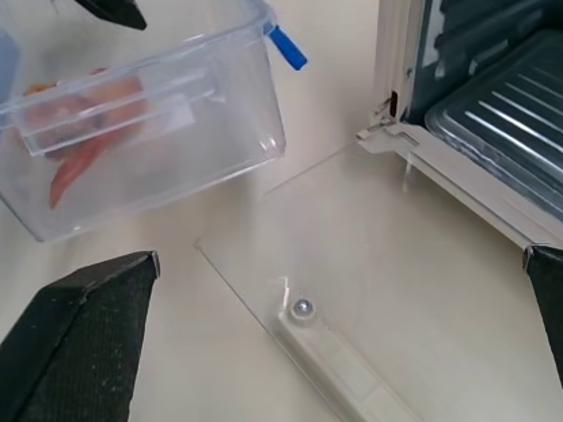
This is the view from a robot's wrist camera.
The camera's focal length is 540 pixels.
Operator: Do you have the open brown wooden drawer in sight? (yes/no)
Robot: no
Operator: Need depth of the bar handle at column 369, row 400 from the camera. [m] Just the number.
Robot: 0.249
